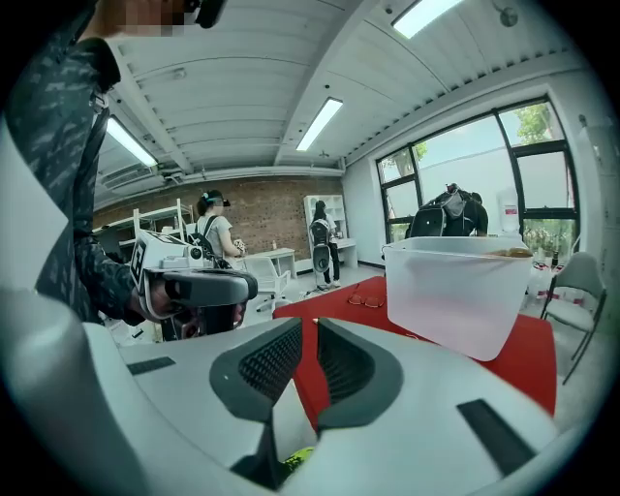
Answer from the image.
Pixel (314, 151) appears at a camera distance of 320 centimetres.
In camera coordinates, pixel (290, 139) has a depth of 258 centimetres.
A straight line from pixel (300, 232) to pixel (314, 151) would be 208 centimetres long.
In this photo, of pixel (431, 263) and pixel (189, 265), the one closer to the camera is pixel (189, 265).
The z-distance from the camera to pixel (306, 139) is 211 centimetres.
